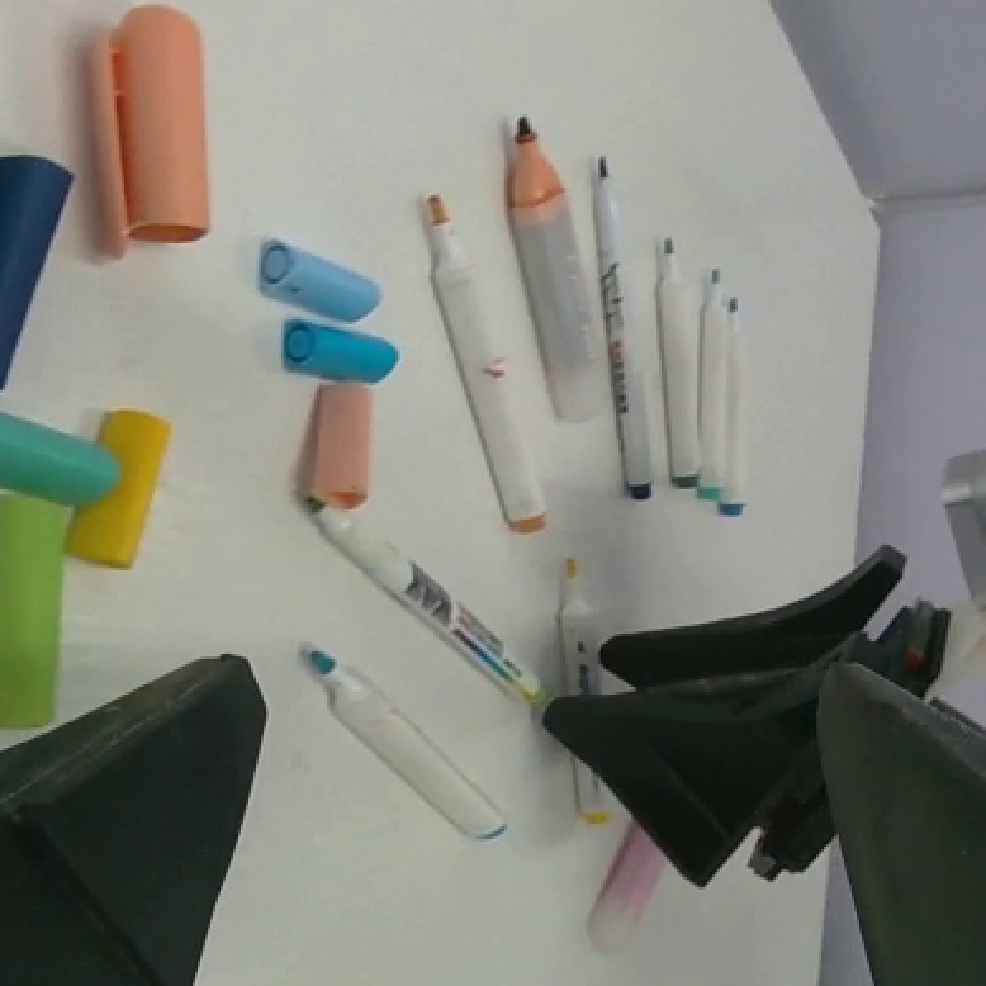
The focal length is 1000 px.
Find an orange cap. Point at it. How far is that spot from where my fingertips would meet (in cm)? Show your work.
Where the fingertips would meet: pixel (535, 677), depth ~ 15.0 cm
Orange cap: pixel (153, 59), depth ~ 17.9 cm
Ahead = object depth - fingertip depth = 17.9 - 15.0 = 2.9 cm
Right of the fingertips ~ -7.1 cm
Down from the fingertips ~ -10.9 cm
Distance = sqrt(ahead**2 + right**2 + down**2) = sqrt(2.9**2 + (-7.1)**2 + (-10.9)**2) = 13.3 cm
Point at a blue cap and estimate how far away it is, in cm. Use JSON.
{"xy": [292, 275], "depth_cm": 22.7}
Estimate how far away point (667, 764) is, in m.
0.335
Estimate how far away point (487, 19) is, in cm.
30.4
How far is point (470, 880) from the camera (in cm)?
32.9
